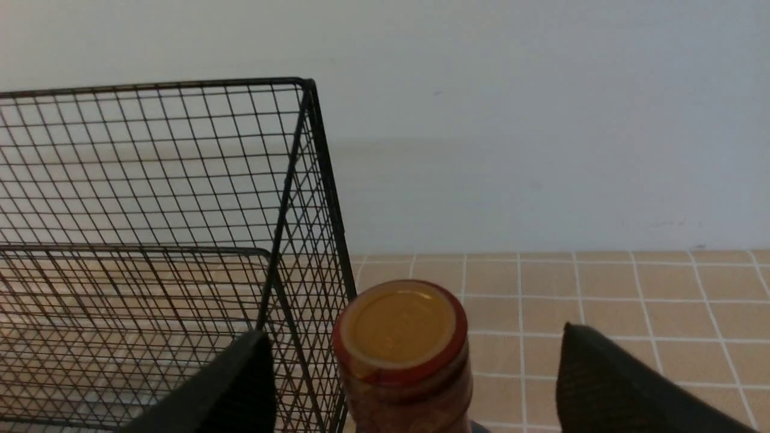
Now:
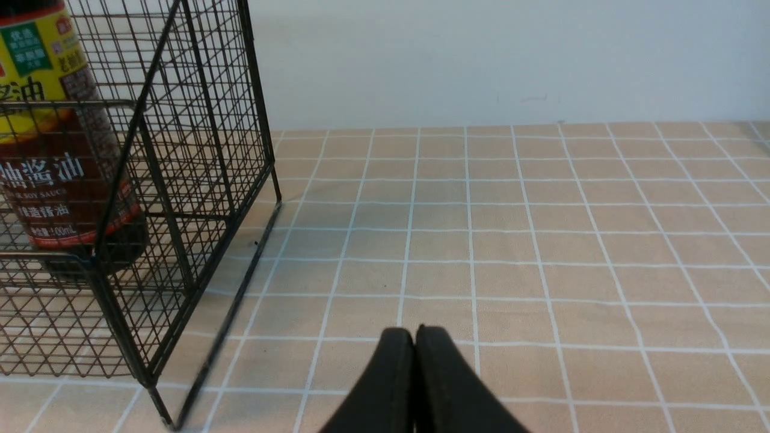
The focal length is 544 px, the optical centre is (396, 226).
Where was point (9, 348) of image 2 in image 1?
out of view
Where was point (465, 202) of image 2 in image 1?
hidden
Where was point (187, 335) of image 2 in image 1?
out of view
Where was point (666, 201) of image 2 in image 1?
out of view
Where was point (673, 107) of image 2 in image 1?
out of view
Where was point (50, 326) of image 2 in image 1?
out of view
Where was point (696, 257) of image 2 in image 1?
out of view
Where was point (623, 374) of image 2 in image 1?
out of view
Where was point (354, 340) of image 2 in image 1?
out of view
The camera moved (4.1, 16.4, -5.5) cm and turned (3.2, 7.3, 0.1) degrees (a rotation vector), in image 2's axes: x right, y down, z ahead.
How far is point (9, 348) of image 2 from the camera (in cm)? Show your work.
Match in image 1: out of view, so can't triangulate
Depth by eye ≈ 35.3 cm
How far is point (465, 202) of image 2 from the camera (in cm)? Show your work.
Match in image 1: hidden, so can't triangulate
Depth by eye ≈ 49.0 cm
